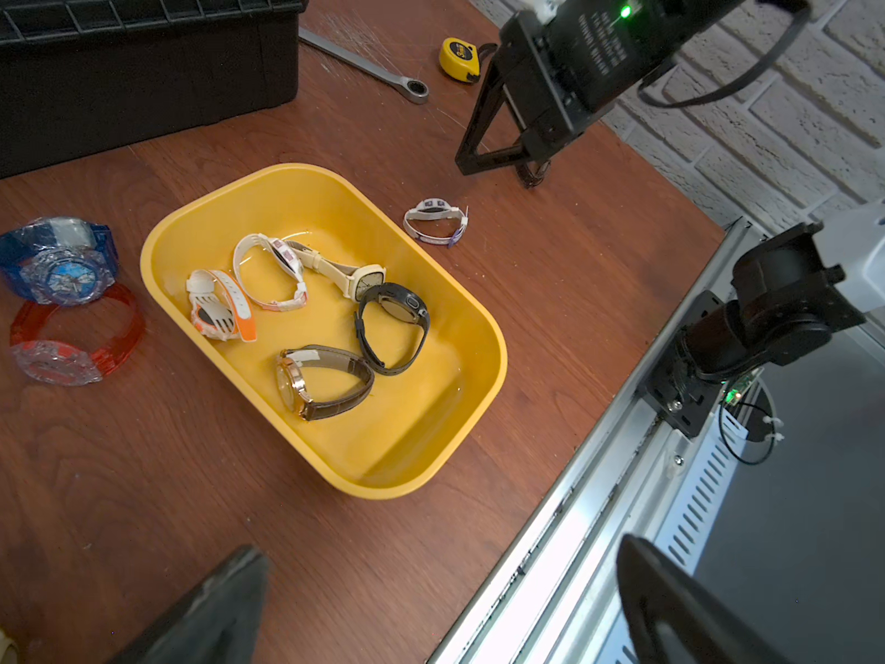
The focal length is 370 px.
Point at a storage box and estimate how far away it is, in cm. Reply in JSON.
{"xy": [378, 448], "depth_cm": 28.8}
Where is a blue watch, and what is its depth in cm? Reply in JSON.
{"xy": [53, 259], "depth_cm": 23.4}
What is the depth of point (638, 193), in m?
0.539
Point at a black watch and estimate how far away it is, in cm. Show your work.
Position in the image: (396, 298)
Opposite edges: (376, 372), (403, 287)
Size in the image = sqrt((403 - 376)^2 + (372 - 287)^2) = 89 px
True size ≈ 6.8 cm
Distance from the camera = focal length * true size / size in the image = 370 * 6.8 / 89 = 28.3 cm
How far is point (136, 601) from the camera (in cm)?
21.6
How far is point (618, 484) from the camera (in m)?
0.345
